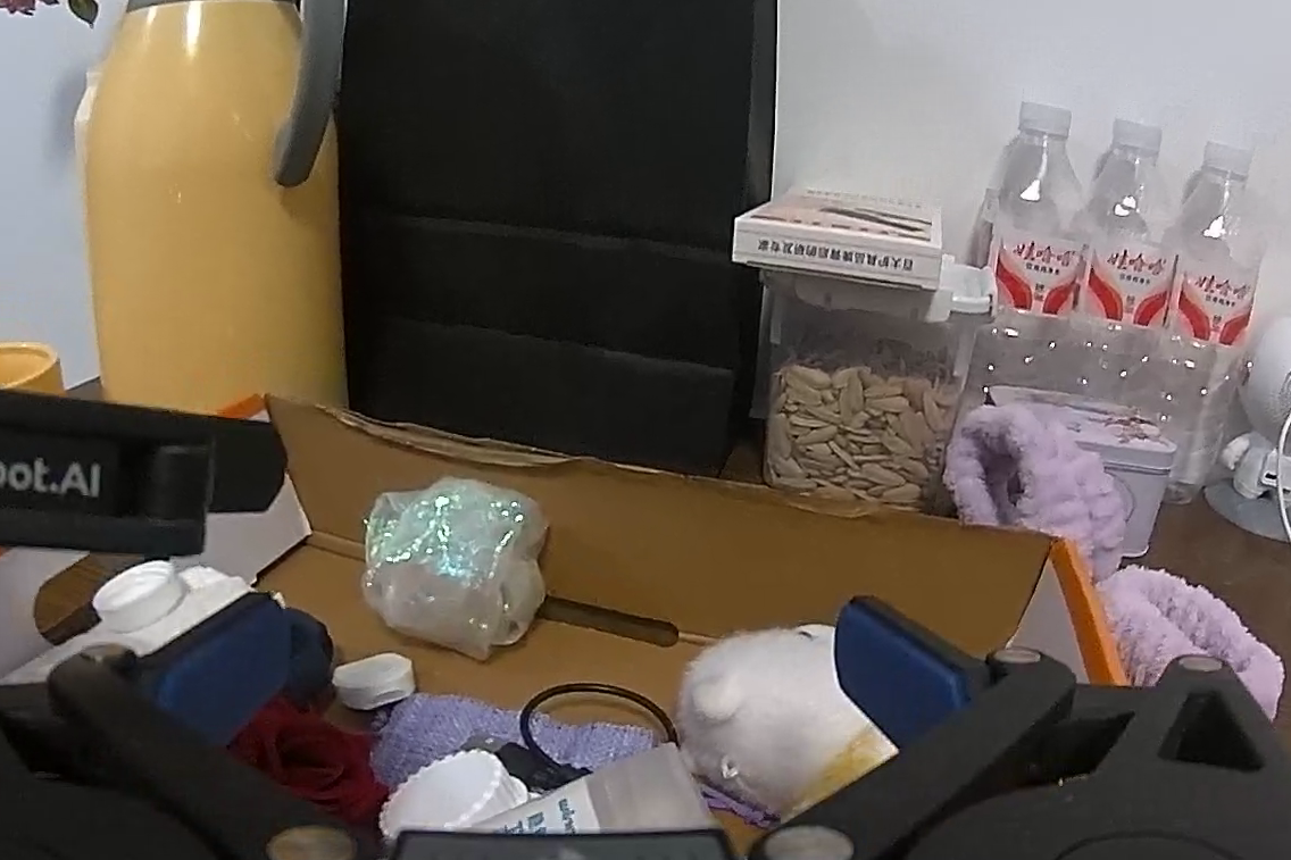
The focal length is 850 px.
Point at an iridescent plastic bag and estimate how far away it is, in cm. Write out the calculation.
Location: (450, 566)
Endpoints: (362, 562), (542, 573)
Span in the image = √((542 − 362)² + (573 − 562)²) = 180 px
Actual span ≈ 6.5 cm
Depth = focal length × actual span / span in the image = 850 × 6.5 / 180 = 30.7 cm
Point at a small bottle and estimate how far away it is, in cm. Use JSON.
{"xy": [621, 804], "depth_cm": 15.6}
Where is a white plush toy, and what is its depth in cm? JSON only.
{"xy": [774, 702], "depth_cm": 22.0}
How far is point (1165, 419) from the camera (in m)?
0.429
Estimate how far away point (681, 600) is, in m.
0.317
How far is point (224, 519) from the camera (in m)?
0.329
